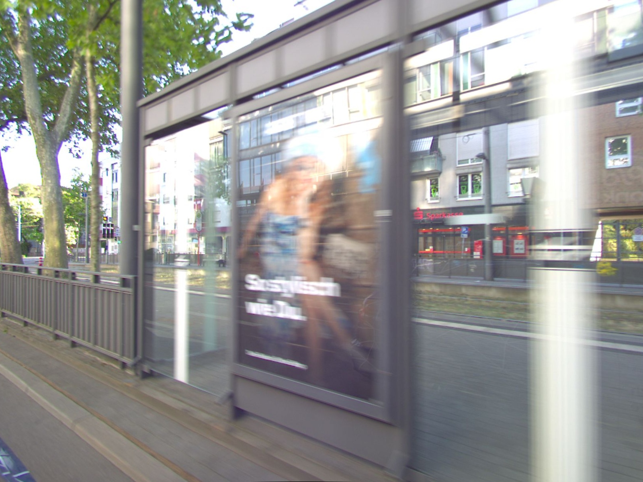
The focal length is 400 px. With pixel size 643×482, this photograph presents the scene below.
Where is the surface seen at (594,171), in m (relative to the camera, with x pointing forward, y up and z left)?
(1.57, 0.26, -1.04)

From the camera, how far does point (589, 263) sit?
5.12 ft

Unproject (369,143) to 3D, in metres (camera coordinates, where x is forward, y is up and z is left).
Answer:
(2.10, 0.49, -0.25)

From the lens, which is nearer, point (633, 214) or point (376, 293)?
point (633, 214)

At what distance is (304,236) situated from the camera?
242cm

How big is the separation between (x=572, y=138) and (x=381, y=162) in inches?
32.4

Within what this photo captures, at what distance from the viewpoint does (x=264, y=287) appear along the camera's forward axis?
15.6 meters

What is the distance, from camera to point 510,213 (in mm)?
1762

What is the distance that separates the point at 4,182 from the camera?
1660 cm

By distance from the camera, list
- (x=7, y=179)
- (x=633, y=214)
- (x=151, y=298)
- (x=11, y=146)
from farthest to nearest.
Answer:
(x=11, y=146)
(x=7, y=179)
(x=151, y=298)
(x=633, y=214)

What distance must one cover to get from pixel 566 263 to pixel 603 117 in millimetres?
542

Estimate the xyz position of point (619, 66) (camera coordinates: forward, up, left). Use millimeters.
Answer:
(1551, 640, -1119)

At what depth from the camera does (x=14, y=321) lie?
21.8 feet

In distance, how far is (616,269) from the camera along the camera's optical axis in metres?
1.50

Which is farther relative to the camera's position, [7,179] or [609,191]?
[7,179]

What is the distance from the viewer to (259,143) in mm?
2617

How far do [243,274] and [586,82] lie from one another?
1932cm

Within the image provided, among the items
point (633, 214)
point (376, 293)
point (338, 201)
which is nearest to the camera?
point (633, 214)

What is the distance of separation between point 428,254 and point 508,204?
17.5 inches

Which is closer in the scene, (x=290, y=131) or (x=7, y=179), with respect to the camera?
(x=290, y=131)

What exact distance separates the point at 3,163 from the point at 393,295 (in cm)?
1712

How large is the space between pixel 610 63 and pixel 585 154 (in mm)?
353

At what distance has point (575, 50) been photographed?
161 cm
